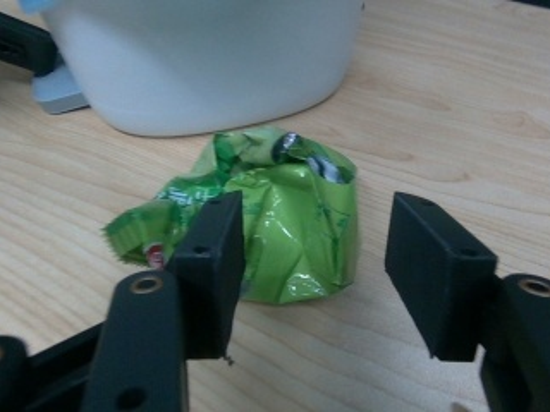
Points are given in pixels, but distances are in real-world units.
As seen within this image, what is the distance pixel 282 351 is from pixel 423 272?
90 mm

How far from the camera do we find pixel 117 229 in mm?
116

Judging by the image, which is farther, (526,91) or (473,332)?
(526,91)

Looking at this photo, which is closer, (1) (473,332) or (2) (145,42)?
(1) (473,332)

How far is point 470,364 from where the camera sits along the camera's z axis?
0.498 ft

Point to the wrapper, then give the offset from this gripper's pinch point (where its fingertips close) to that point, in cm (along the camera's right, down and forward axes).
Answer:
[267,229], offset (-1.3, 0.2, 2.0)

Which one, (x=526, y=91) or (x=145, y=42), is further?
(x=526, y=91)

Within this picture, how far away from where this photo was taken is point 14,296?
168mm

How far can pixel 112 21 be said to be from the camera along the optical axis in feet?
0.543

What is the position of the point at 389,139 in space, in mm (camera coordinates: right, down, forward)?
(71, -41, 232)

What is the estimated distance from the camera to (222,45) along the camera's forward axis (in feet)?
0.608

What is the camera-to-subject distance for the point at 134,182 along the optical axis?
20.9cm

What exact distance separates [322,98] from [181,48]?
10.1 cm

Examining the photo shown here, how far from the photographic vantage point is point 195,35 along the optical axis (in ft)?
0.578

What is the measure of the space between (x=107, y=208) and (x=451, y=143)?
205 mm

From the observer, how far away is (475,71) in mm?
278

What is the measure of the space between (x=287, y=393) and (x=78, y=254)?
0.118 metres

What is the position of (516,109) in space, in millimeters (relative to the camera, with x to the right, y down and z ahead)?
(165, -67, 252)
